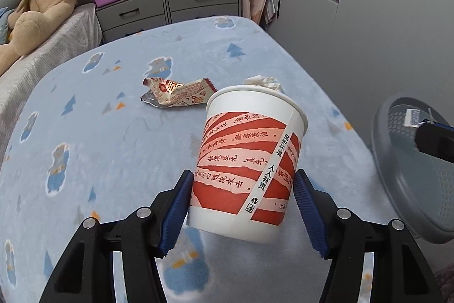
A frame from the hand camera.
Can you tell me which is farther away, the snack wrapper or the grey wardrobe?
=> Of the two, the snack wrapper and the grey wardrobe, the farther is the grey wardrobe.
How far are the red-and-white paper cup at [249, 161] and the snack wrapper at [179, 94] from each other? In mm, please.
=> The segment joining the red-and-white paper cup and the snack wrapper has a length of 181 mm.
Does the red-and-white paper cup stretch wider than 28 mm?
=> yes
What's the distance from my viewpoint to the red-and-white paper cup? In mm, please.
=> Looking through the camera, the red-and-white paper cup is about 93 mm away.
